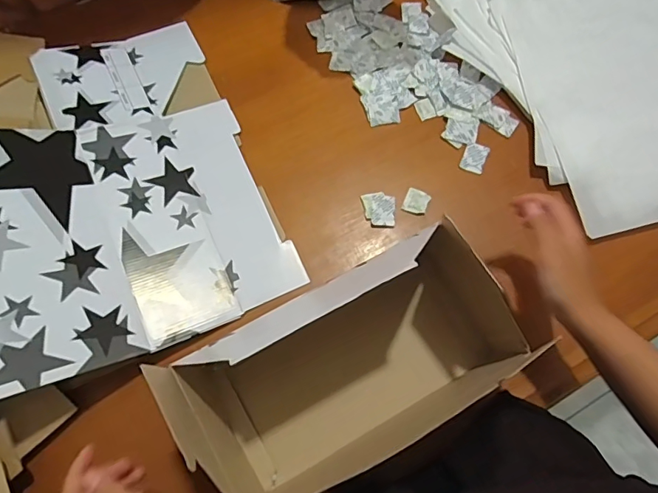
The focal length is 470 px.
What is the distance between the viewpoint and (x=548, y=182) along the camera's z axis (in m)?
0.562

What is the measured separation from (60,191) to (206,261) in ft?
0.560

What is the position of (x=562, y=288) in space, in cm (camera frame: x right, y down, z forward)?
(20.6, 3.6, 40.1)

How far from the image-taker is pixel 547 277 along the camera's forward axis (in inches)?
16.09

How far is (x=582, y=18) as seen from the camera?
592 mm

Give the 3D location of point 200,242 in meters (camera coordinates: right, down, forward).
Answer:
(-0.148, -0.006, 0.561)

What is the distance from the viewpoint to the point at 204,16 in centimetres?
66.8

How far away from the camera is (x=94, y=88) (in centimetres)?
60.0

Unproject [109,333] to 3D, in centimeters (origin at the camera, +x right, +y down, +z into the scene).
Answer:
(-21.8, 8.7, 49.2)

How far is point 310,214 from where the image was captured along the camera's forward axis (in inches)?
22.75

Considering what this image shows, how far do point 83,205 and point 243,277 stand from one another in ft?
0.624

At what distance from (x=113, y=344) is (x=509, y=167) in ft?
1.629

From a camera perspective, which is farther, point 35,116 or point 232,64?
point 232,64

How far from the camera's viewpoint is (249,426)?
503 mm

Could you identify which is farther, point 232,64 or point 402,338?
point 232,64

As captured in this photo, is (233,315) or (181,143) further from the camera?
(181,143)

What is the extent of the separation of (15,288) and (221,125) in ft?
0.951

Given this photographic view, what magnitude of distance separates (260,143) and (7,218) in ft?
0.910

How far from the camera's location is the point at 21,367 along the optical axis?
43.7 centimetres

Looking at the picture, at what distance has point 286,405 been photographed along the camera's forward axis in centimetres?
51.5

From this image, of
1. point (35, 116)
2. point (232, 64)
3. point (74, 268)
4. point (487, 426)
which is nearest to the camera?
point (487, 426)

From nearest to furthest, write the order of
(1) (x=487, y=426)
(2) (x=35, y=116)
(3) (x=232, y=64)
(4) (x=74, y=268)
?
1. (1) (x=487, y=426)
2. (4) (x=74, y=268)
3. (2) (x=35, y=116)
4. (3) (x=232, y=64)

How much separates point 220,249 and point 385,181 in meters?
0.218
